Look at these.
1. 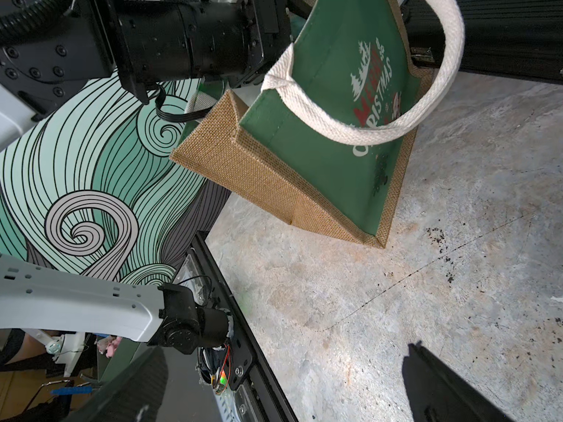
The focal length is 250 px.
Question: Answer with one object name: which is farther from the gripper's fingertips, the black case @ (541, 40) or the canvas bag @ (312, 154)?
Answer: The black case.

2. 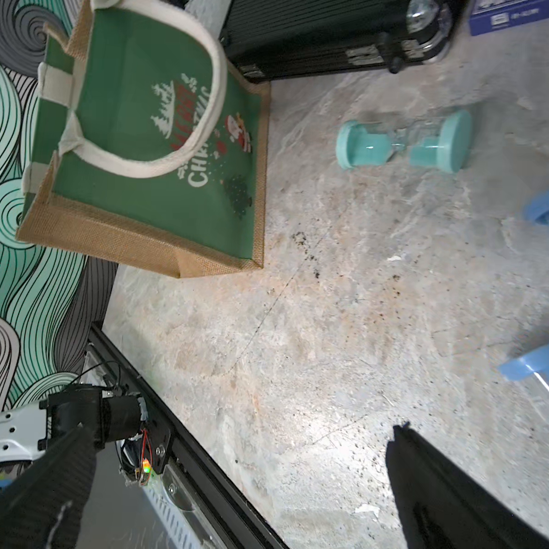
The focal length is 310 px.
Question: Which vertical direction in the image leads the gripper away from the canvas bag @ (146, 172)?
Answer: Down.

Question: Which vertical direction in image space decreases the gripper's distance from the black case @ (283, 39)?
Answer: Up.

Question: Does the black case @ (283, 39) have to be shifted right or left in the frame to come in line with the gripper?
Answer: Left.

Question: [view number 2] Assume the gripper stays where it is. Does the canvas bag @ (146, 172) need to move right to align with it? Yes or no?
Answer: Yes.

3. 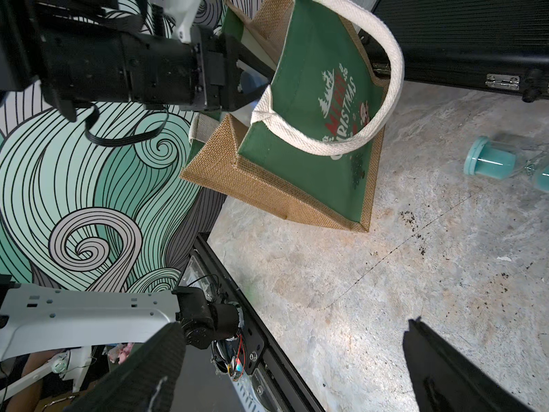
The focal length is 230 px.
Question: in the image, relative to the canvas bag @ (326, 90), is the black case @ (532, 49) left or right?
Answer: Right.

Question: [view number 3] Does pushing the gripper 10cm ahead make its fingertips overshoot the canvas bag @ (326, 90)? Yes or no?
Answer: No.

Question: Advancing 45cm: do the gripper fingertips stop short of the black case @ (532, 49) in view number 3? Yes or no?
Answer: No.

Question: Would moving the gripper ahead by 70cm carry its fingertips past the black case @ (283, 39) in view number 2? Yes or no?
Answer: Yes.

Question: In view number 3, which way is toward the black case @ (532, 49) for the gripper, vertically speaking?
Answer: Up.

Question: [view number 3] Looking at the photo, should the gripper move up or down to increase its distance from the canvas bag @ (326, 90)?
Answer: Down.

